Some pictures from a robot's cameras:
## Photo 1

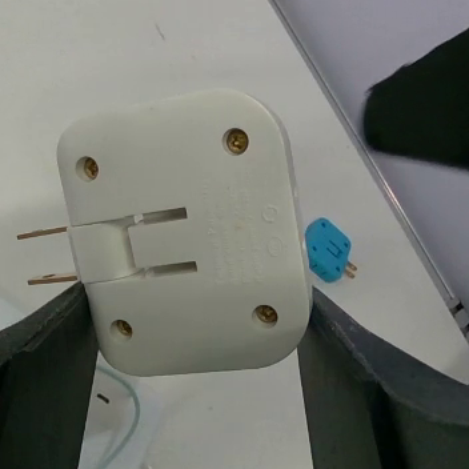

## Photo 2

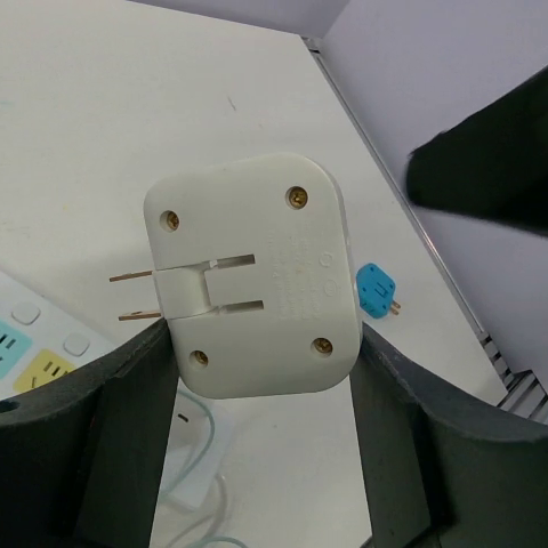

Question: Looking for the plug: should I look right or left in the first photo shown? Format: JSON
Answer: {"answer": "right"}

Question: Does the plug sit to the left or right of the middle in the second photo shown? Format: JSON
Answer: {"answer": "right"}

